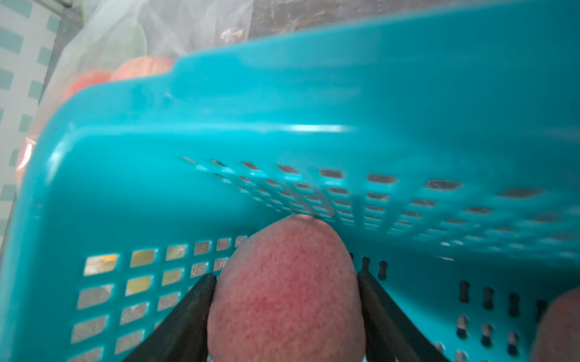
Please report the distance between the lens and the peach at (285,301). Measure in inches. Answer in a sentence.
From the viewpoint of this photo, the peach at (285,301) is 2.7 inches away.
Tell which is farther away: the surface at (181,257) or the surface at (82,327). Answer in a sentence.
Between the surface at (181,257) and the surface at (82,327), the greater distance from the camera belongs to the surface at (181,257).
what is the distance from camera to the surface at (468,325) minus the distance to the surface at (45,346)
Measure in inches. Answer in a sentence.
Behind the surface at (45,346), at a greater camera distance, sits the surface at (468,325), by 1.2 inches.
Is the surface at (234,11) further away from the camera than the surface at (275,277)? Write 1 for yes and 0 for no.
1
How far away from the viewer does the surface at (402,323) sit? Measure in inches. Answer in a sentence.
The camera is separated from the surface at (402,323) by 2.7 inches.
